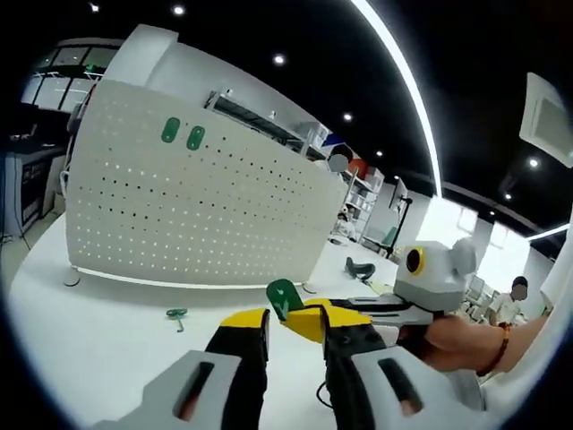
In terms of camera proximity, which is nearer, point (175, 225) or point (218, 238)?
point (175, 225)

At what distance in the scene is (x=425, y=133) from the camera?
6.718 feet

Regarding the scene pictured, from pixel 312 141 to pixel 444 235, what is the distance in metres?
4.55

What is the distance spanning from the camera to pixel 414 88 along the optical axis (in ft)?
4.36

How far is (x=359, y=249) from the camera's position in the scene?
1730 mm

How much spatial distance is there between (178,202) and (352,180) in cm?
363.9

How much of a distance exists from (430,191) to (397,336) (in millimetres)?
6000

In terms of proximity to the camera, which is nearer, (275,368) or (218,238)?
(275,368)

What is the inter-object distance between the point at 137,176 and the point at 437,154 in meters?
3.80

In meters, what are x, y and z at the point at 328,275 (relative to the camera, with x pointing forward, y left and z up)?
(0.808, -0.162, -0.249)

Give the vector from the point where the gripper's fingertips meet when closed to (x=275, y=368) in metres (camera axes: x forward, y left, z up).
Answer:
(0.130, 0.026, -0.210)

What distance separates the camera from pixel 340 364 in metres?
0.05

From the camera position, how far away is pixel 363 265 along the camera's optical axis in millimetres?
965

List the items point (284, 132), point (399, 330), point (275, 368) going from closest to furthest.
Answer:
1. point (399, 330)
2. point (275, 368)
3. point (284, 132)

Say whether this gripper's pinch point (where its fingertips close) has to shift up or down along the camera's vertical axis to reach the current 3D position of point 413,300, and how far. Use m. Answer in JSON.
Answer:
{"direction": "down", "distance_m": 0.026}

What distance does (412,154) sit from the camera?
11.886ft

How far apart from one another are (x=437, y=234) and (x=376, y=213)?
200.3 cm

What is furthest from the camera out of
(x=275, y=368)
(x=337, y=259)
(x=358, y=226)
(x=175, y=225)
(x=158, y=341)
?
(x=358, y=226)

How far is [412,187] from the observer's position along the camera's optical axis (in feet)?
15.70

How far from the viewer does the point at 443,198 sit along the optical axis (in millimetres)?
4253

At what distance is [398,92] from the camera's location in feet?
6.54

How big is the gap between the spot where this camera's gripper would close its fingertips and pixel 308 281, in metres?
0.58

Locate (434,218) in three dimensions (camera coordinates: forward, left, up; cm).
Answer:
(434.8, -414.3, 3.9)

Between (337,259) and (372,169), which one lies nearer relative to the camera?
(337,259)

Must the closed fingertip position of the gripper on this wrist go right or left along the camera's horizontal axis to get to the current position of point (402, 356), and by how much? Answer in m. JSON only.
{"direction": "right", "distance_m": 0.044}

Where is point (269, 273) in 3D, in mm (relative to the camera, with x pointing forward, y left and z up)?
(518, 64, -153)

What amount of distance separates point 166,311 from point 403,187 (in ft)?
7.72
